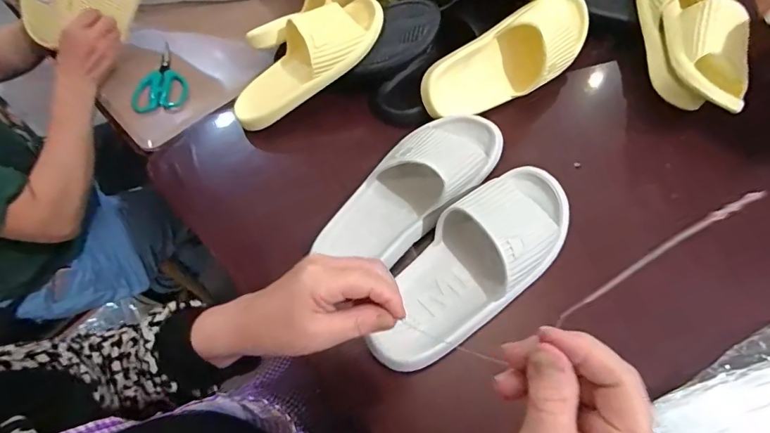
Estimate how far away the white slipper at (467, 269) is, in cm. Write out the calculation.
Opposite edges: (370, 351), (560, 183)
Actual size parallel to the image plane ≈ 27.2 cm
Size in the image = √((560 − 370)² + (351 − 183)²) = 254 px
Focal length ≈ 430 px
Distance = focal length × actual size / size in the image = 430 × 27.2 / 254 = 46.0 cm
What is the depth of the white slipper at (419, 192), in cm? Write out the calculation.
Opposite edges: (330, 255), (478, 115)
Actual size parallel to the image plane ≈ 24.6 cm
Size in the image = √((478 − 330)² + (255 − 115)²) = 204 px
Distance = focal length × actual size / size in the image = 430 × 24.6 / 204 = 51.9 cm
